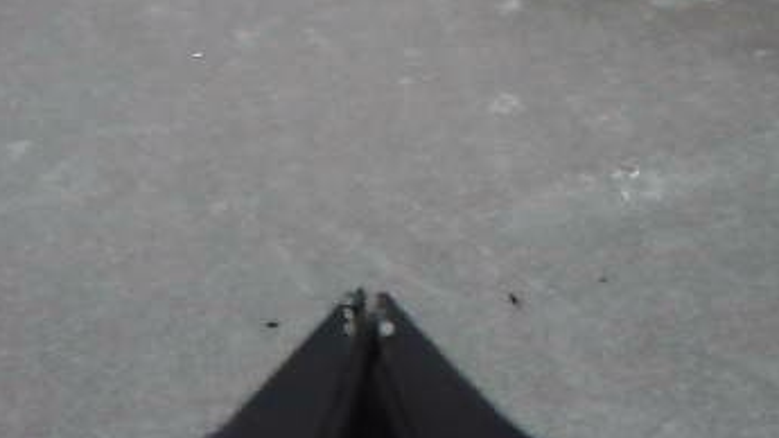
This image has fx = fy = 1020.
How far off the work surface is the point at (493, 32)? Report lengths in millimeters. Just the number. 0
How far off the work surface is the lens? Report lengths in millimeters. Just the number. 217
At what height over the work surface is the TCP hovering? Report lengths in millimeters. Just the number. 123
